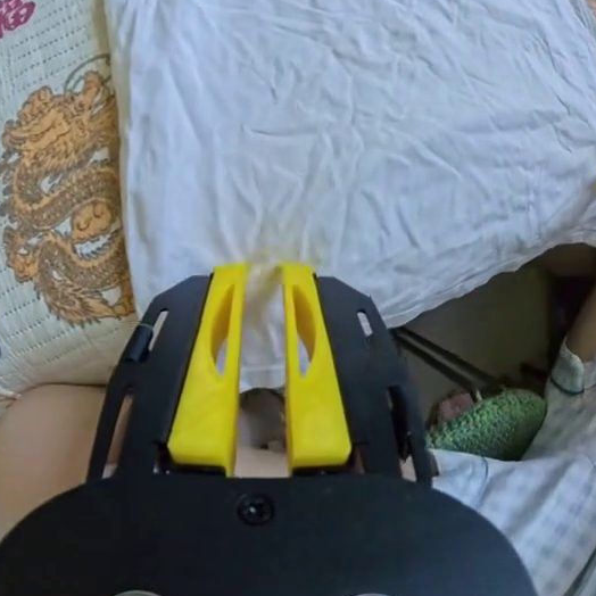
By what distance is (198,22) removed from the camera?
0.181 m

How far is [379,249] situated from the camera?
0.795 ft

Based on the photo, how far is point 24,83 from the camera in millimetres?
162

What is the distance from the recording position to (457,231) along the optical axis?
0.256m

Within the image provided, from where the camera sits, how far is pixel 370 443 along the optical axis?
2.67 inches

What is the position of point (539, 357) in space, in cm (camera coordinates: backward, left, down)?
(-115.5, -103.9, 28.2)

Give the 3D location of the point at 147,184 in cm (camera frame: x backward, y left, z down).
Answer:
(-20.1, 10.7, -7.9)

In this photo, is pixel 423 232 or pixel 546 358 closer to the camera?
pixel 423 232

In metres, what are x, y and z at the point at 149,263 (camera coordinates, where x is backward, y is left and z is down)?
(-0.211, 0.106, -0.023)

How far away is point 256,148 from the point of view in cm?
20.9

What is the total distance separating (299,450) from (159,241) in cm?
18.9

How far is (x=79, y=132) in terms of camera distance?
18.7cm

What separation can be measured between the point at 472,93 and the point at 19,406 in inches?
19.54

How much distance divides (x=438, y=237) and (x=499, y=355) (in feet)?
3.602

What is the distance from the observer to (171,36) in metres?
0.180

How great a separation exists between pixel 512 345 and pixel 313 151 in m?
1.252

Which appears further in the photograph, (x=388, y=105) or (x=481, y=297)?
(x=481, y=297)

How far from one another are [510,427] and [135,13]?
1.823 feet

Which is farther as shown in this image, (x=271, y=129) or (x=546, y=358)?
(x=546, y=358)

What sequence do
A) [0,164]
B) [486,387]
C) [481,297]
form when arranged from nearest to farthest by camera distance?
[0,164] < [486,387] < [481,297]

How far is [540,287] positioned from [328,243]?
4.281 ft

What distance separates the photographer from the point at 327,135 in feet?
0.702

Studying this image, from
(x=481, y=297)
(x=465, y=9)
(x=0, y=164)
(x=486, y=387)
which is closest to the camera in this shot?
(x=0, y=164)
